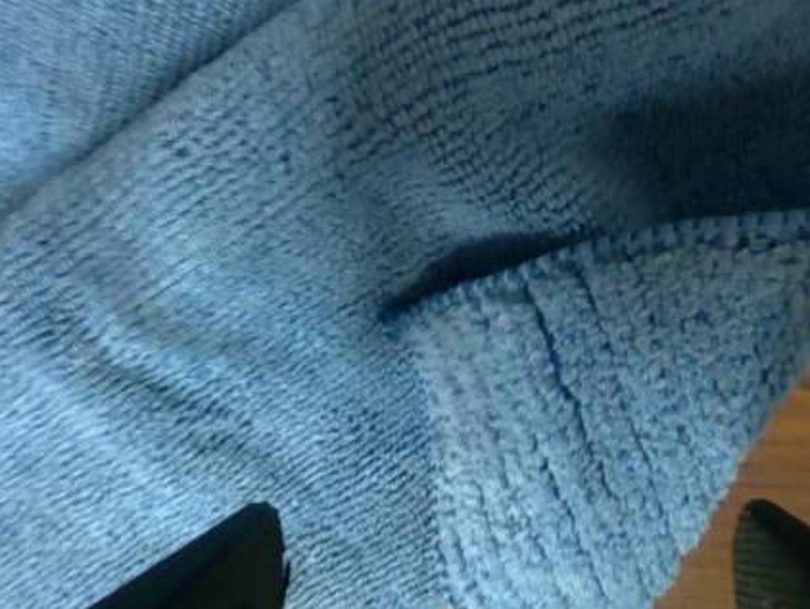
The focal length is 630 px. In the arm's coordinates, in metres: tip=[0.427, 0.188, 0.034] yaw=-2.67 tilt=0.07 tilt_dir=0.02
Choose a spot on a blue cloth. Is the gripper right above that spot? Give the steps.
Blue cloth: pixel (584, 181)
Spot straight below the gripper: (512, 406)
Error right in the image ≈ 0.012 m
Error up in the image ≈ 0.052 m
Image right, in the arm's axes = (cos(yaw), sin(yaw)) = (cos(-2.67), sin(-2.67)) = (-0.891, -0.454)
Image up, in the arm's axes = (-sin(yaw), cos(yaw)) = (0.454, -0.891)
Move = error right × image right + error up × image up = 0.012 × (-0.891, -0.454) + 0.052 × (0.454, -0.891) = (0.013, -0.052) m
Goal = tip + move = (0.427, 0.188) + (0.013, -0.052) = (0.440, 0.136) m
Length of the move = √(0.013² + (-0.052)²) = 0.054 m
Lined up (within 0.02 m)? 0.054 ≥ 0.02, so no
